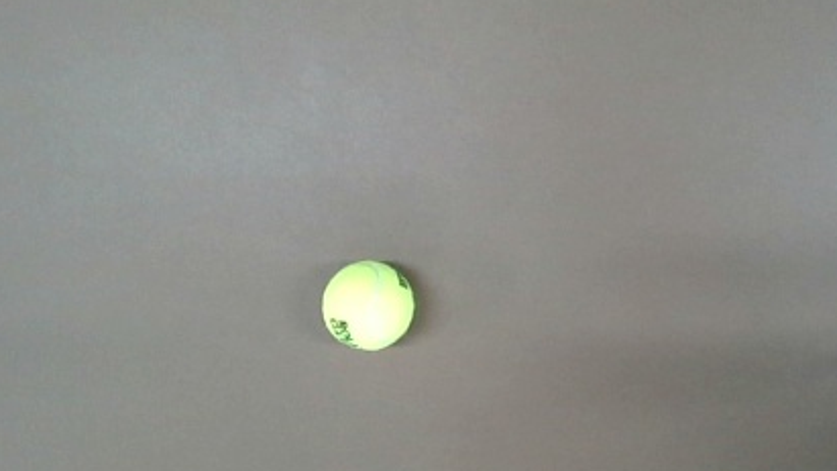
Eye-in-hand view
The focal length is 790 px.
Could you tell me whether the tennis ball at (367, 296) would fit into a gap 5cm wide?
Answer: No
